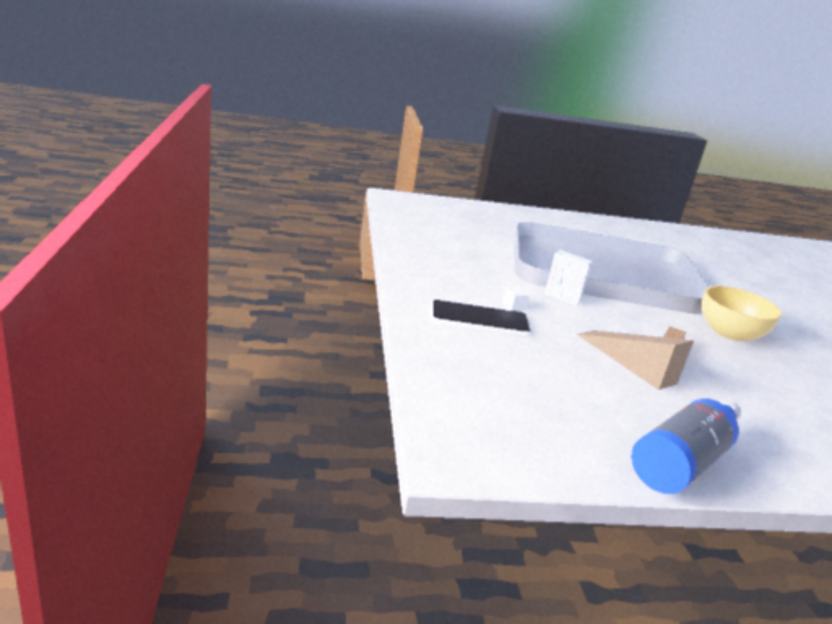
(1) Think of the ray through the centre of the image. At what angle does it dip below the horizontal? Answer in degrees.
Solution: around 27 degrees
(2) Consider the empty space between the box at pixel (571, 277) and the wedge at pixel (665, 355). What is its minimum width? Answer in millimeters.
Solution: around 83mm
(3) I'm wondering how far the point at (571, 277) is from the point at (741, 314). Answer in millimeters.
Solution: around 274mm
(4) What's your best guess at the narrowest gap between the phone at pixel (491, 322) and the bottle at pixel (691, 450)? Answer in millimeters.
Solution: around 263mm
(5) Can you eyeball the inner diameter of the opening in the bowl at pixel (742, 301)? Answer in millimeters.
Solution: around 116mm
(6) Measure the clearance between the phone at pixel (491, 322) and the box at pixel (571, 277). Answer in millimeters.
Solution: around 114mm
